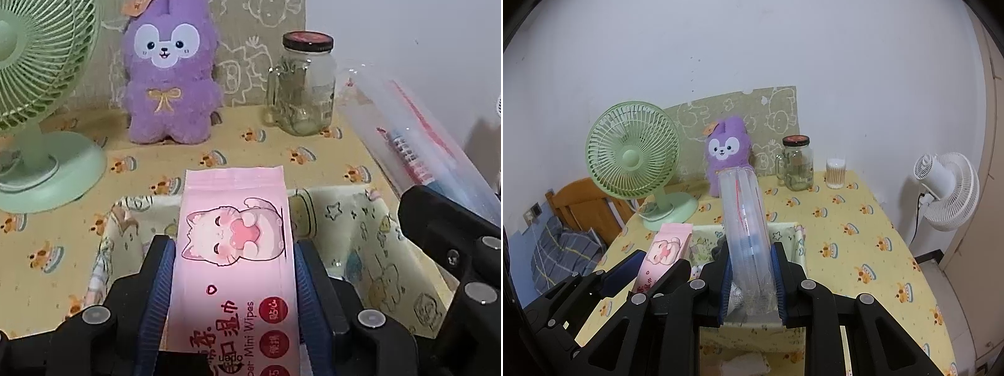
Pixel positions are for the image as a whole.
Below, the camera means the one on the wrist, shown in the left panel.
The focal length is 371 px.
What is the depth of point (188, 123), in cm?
50.4
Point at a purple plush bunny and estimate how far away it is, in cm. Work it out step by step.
Position in the image: (172, 73)
Opposite edges: (124, 65), (215, 63)
Span in the image = √((215 − 124)² + (65 − 63)²) = 91 px
Actual span ≈ 12.8 cm
Distance = focal length × actual span / span in the image = 371 × 12.8 / 91 = 52.2 cm
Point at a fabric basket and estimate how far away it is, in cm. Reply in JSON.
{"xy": [383, 272], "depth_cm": 23.0}
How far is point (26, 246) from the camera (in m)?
0.339
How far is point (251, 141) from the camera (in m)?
0.525
